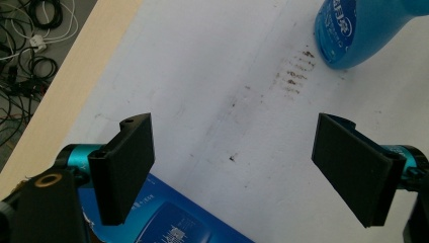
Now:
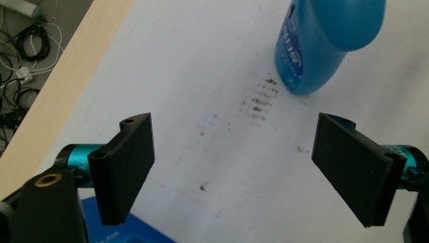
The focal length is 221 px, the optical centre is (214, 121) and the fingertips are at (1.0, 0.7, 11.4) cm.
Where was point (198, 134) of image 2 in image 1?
[230, 105]
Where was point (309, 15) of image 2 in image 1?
out of view
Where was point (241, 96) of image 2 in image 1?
[275, 68]
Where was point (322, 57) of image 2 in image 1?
[380, 24]
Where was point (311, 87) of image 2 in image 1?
[354, 60]
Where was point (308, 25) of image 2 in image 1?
out of view
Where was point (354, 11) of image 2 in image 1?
out of view
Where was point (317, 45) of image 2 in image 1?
[380, 9]
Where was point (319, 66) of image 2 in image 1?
[373, 35]
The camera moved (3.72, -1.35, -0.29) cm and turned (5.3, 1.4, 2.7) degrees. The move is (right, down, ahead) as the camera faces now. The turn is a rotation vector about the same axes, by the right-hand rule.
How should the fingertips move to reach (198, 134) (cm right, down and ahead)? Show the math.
In image 1: (230, 105)
Lens distortion: small
Corrected for the turn = (230, 105) rotated by (-5.3, -1.4, -2.7) degrees = (224, 125)
Parallax in x = 224 - 198 = 26 px
Pixels from centre = 224 - 214 = 10 px
Depth = (focal length * move right - pixels from centre * move ahead) / parallax = (221 * 3.72 - 10 * (-0.29)) / 26 = (822.12 - (-2.9)) / 26 = 825.02 / 26 = 31.7 cm
Right of the camera = (x - centre x) * depth / focal length = (198 - 214) * 31.7 / 221 = -2.3 cm
Down from the camera = (y - centre y) * depth / focal length = (134 - 121) * 31.7 / 221 = 1.9 cm
From the fingertips = (right, down, depth) - fingertips = (-2.3, 1.9, 31.7) - (1.0, 0.7, 11.4) = (-3.3, 1.2, 20.3) cm
Between the fingers? no
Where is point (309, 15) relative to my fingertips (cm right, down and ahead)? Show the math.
In image 1: out of view, so can't triangulate
Estimated depth: about 18.0 cm
Right of the camera = (x - centre x) * depth / focal length = (309 - 214) * 18.0 / 221 = 7.7 cm
Down from the camera = (y - centre y) * depth / focal length = (15 - 121) * 18.0 / 221 = -8.6 cm
From the fingertips = (right, down, depth) - fingertips = (7.7, -8.6, 18.0) - (1.0, 0.7, 11.4) = (6.7, -9.3, 6.6) cm
Between the fingers? no
